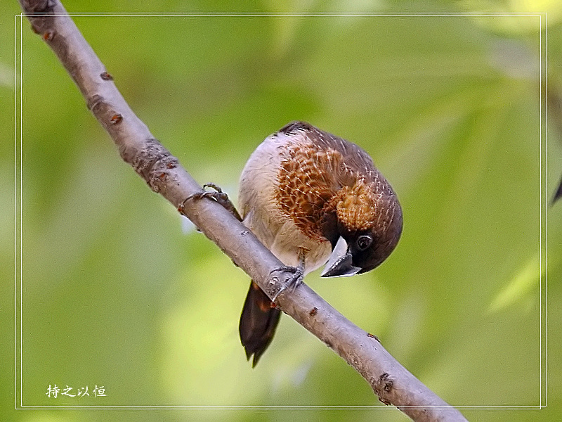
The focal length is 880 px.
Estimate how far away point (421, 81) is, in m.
0.245
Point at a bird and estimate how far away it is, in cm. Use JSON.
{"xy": [312, 214], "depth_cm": 25.3}
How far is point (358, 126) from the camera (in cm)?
24.7
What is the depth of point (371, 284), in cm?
24.5
